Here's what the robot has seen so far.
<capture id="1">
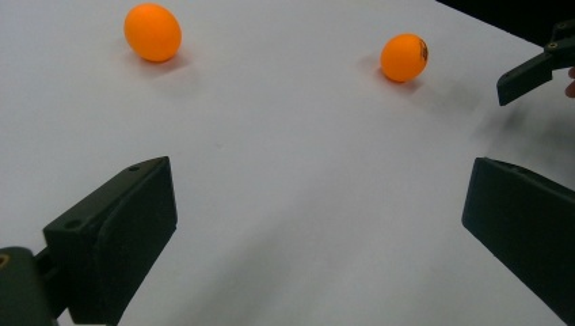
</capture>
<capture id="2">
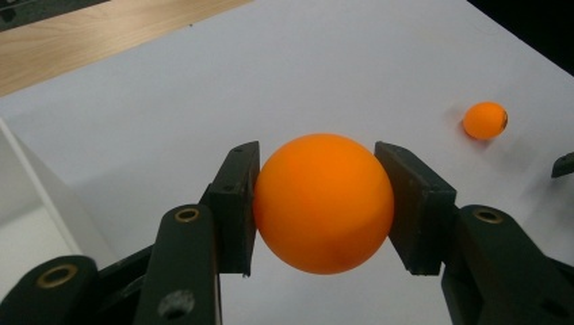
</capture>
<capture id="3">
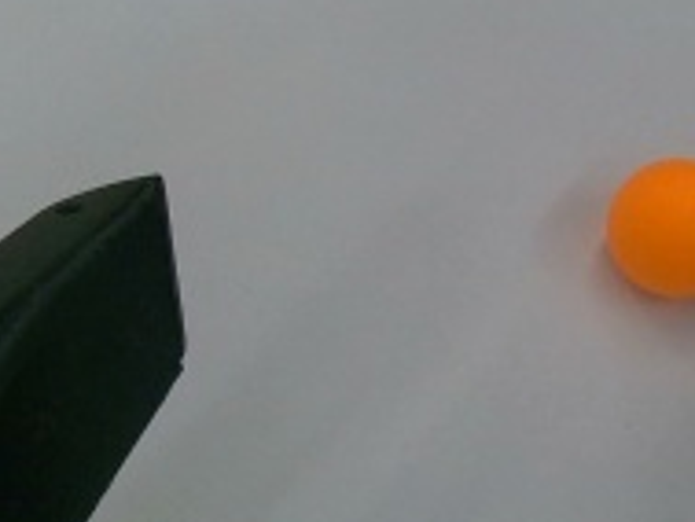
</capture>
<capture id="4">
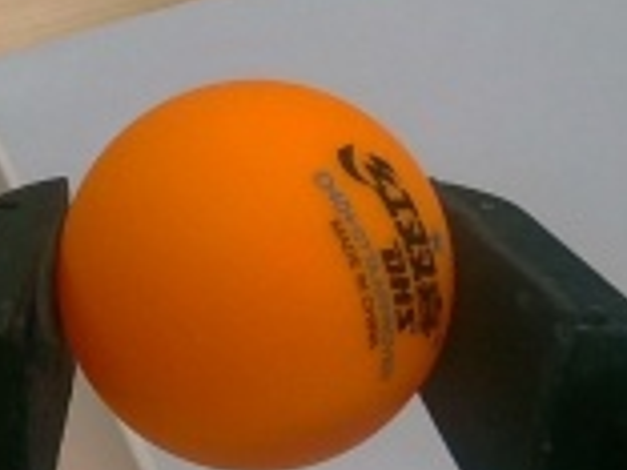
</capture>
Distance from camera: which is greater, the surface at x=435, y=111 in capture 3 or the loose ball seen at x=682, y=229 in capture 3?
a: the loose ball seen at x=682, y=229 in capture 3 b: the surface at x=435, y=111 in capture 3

b: the surface at x=435, y=111 in capture 3

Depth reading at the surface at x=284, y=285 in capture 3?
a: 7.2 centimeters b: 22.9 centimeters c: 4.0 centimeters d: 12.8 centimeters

b: 22.9 centimeters

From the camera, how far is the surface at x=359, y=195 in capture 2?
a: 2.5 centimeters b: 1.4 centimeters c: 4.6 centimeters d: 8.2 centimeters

d: 8.2 centimeters

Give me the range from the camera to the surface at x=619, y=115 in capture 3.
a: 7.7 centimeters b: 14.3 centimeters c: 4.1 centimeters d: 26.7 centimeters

d: 26.7 centimeters

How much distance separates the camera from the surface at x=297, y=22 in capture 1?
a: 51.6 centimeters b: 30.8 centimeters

b: 30.8 centimeters

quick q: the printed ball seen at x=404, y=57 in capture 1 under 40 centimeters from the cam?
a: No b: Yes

b: Yes

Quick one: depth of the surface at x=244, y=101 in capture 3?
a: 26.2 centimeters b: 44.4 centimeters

a: 26.2 centimeters

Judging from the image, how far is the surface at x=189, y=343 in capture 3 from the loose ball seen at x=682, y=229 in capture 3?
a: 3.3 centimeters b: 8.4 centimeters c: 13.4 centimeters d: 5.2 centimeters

c: 13.4 centimeters

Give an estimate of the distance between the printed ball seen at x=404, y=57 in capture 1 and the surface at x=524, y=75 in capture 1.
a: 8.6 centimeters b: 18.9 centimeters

a: 8.6 centimeters

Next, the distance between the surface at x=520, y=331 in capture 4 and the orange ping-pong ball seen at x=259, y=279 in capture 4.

2.4 centimeters

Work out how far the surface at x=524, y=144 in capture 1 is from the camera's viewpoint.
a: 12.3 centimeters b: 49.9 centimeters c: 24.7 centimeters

c: 24.7 centimeters

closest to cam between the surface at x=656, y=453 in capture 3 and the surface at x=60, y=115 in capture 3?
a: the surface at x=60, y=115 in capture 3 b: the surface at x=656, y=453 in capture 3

b: the surface at x=656, y=453 in capture 3

